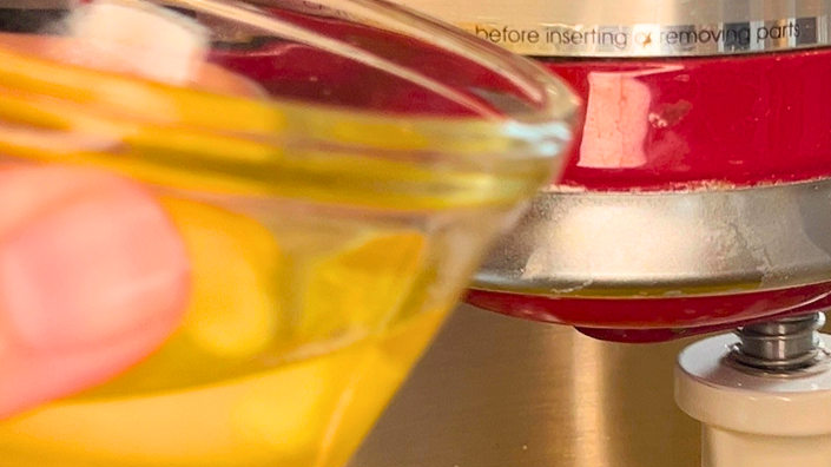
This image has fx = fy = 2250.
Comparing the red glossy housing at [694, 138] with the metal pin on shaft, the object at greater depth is the metal pin on shaft.
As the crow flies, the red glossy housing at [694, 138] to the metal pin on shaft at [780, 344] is 7.3 cm.
